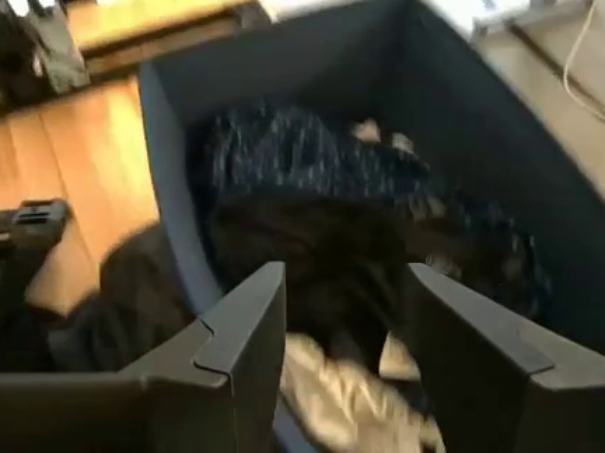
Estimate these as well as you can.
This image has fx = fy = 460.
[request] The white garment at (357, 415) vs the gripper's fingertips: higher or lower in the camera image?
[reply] lower
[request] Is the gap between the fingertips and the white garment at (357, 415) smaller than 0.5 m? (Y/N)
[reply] Y
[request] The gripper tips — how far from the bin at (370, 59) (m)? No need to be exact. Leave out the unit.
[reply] 0.41
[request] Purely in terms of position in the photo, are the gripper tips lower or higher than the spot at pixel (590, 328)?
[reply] higher
